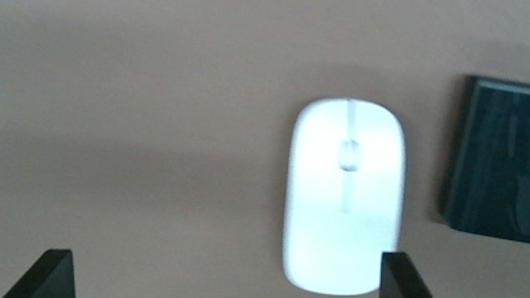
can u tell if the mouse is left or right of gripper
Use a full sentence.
Relative to the gripper, the mouse is on the right.
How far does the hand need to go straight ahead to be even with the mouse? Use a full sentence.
Along where the gripper points, the separation between its tips and the mouse is 4.0 inches.
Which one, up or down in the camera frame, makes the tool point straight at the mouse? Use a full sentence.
The gripper, to aim squarely at the mouse, must move in the image up.
